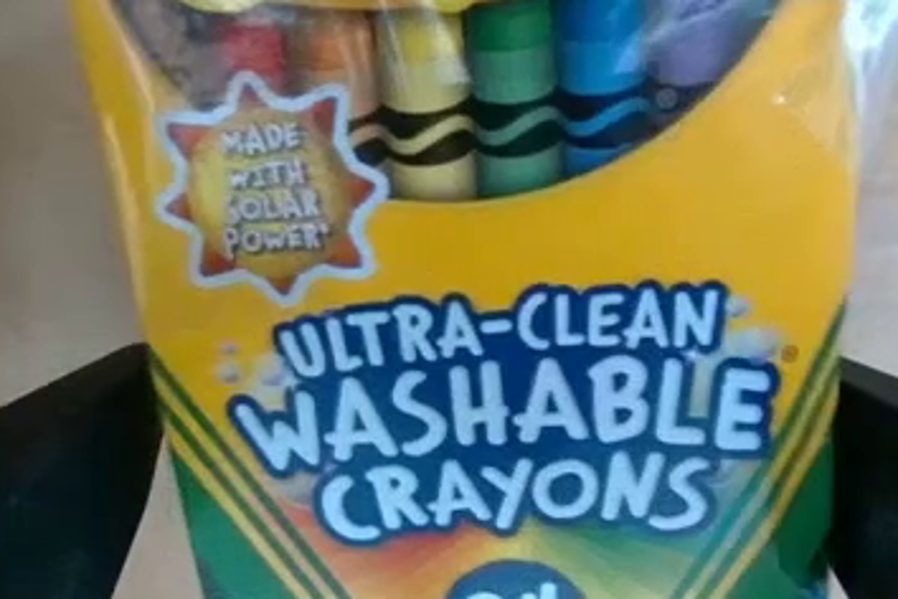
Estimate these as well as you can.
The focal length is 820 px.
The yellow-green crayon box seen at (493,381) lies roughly 1.2 inches from the fingertips.
